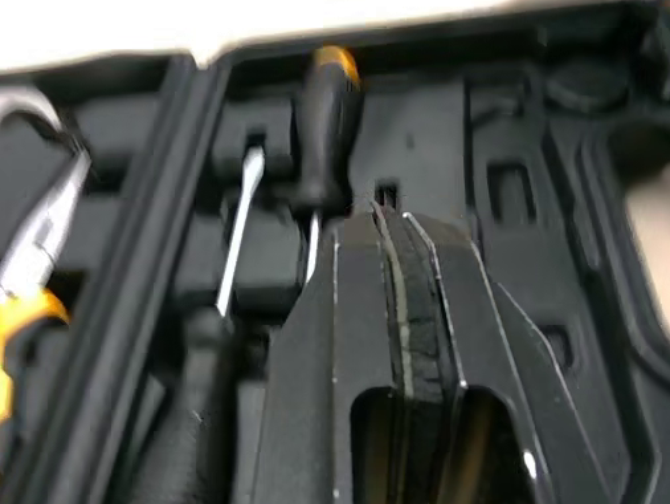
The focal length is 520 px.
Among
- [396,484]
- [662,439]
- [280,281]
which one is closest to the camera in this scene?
[396,484]

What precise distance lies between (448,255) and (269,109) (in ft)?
0.48

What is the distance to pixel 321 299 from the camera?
0.222 feet

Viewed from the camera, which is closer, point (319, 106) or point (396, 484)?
point (396, 484)

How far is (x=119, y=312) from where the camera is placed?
6.10 inches

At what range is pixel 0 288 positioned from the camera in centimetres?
17.7

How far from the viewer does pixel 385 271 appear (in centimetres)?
6.9

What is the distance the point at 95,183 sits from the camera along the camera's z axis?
0.21 m

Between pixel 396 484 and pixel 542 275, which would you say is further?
pixel 542 275

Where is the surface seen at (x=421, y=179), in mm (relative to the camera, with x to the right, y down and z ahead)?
(30, -24, 175)

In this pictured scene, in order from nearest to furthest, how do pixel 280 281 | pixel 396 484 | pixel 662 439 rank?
pixel 396 484 < pixel 662 439 < pixel 280 281

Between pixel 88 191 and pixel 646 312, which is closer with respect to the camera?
pixel 646 312

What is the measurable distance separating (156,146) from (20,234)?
0.183 ft

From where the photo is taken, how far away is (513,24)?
7.63 inches

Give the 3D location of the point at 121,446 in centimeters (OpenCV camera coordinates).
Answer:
(-5.5, 5.0, 13.6)

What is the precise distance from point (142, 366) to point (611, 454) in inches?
4.88

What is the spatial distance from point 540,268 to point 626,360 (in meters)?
0.04

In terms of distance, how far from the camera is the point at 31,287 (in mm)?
173

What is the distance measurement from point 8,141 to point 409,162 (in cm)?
16.9

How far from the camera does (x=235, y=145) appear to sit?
0.19m

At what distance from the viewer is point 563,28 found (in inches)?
7.49

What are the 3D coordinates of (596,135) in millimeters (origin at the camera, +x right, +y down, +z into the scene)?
(85, -38, 163)

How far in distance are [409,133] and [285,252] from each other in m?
0.07
